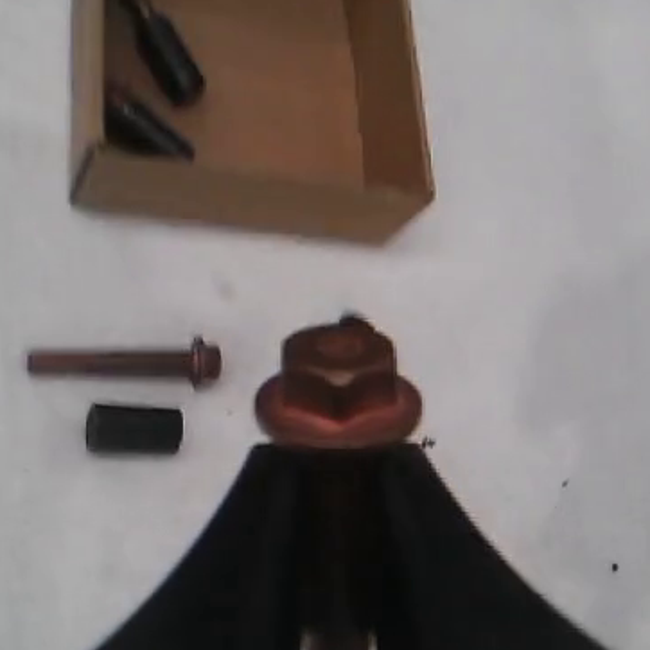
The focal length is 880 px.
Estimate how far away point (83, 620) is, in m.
0.291
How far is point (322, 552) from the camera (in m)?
0.106
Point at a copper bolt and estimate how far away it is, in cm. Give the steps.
Pixel: (200, 363)
Endpoints: (27, 362), (221, 362)
Span in pixels = 221 - 27 = 194 px
Physical span ≈ 6.8 cm
Distance from the camera = focal length · physical span / span in pixels = 880 · 6.8 / 194 = 30.8 cm
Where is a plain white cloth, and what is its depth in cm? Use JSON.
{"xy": [638, 306], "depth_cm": 44.8}
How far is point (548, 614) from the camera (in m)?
0.076
